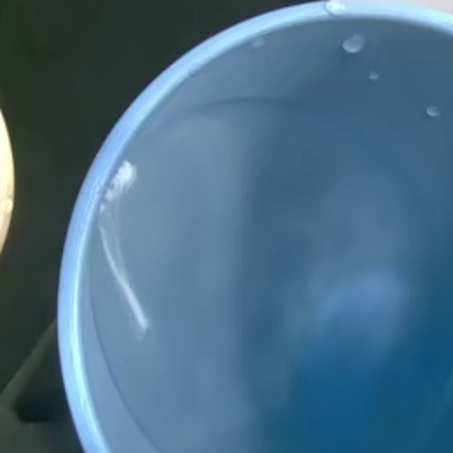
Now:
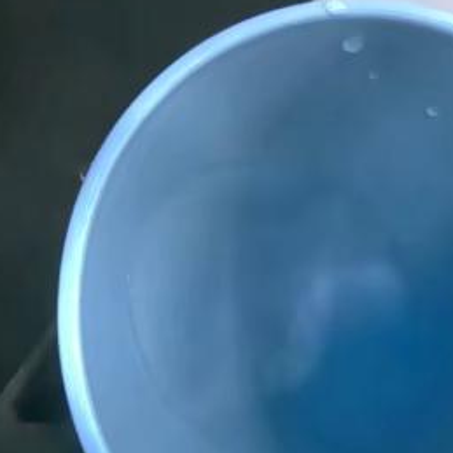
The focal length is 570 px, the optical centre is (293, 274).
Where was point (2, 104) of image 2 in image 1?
hidden
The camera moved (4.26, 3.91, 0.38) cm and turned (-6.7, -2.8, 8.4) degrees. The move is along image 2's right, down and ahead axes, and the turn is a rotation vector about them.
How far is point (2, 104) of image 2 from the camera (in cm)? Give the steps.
Same point in image 1: hidden, so can't triangulate
Depth ≈ 23.5 cm
